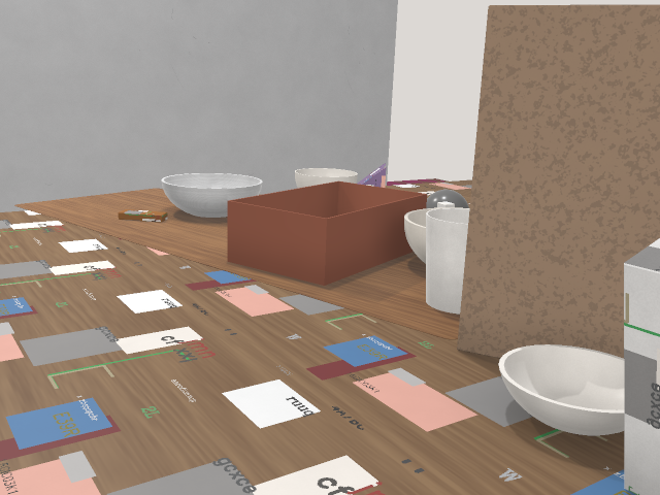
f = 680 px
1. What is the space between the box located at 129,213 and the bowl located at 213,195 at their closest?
0.7 inches
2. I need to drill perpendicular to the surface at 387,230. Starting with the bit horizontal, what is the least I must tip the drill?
0 deg
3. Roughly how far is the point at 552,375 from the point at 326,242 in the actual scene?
9.7 inches
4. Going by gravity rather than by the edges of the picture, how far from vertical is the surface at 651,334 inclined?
15 deg
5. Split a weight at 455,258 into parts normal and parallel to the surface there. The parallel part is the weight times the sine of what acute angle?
86 deg
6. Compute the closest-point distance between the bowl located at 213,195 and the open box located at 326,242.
4.5 inches
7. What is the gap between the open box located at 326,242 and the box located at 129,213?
7.1 inches
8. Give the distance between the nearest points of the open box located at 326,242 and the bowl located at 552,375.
9.0 inches
